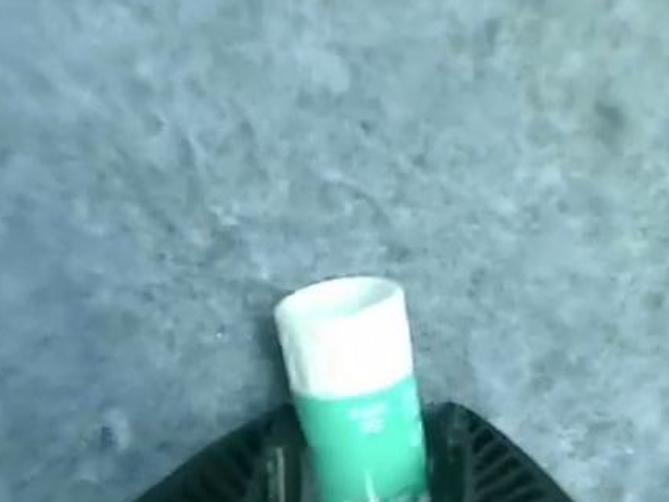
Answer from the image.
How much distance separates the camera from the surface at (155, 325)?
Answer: 4.7 in.
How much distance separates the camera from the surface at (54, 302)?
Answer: 4.7 in.
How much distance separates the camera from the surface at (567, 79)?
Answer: 4.3 in.
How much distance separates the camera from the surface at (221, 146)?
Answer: 4.4 in.
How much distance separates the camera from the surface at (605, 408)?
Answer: 4.8 in.
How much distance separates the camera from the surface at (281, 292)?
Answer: 4.7 in.
